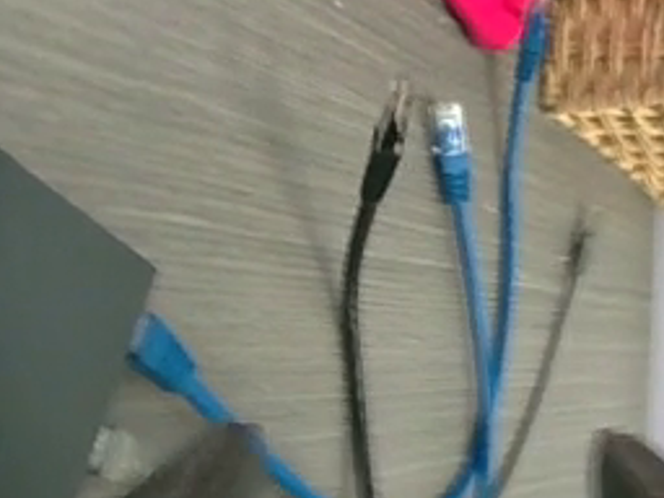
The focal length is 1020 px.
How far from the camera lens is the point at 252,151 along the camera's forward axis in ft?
1.084

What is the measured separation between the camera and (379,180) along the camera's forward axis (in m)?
0.388

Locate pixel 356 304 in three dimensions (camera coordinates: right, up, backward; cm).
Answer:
(1.0, -2.1, -37.7)

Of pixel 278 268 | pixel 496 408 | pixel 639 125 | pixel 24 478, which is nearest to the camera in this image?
pixel 24 478

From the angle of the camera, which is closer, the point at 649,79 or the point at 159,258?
the point at 159,258

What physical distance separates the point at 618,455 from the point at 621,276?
537mm

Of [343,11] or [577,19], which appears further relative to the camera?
[577,19]

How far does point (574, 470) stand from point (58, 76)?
1.315ft

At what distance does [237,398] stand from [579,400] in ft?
1.021

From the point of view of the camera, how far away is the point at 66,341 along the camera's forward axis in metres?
0.233

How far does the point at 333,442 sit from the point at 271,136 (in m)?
0.110

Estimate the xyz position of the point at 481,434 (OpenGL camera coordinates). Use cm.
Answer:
(6.9, -8.6, -46.2)

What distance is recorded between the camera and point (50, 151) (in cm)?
26.3

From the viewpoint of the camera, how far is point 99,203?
10.89 inches

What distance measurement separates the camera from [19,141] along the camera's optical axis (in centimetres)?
25.6

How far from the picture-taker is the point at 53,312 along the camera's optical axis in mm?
230

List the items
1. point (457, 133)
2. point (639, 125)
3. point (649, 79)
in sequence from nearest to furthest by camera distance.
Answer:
point (457, 133)
point (649, 79)
point (639, 125)

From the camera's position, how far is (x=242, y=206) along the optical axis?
1.069 ft

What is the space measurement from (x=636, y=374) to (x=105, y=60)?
489 millimetres

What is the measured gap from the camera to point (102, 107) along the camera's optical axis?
0.279 meters

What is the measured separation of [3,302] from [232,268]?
0.351 ft

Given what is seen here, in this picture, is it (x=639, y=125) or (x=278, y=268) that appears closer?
(x=278, y=268)

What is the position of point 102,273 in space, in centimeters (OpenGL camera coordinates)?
(-5.2, -0.6, -24.3)
